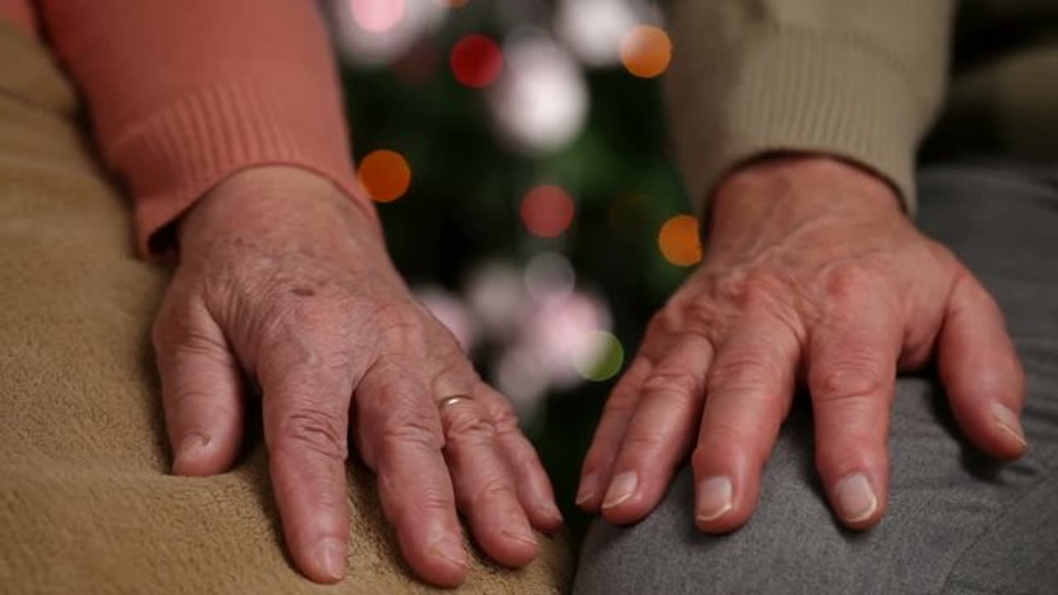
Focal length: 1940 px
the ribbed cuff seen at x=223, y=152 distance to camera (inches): 28.8
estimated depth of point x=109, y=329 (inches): 26.1
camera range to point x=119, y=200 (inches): 29.9
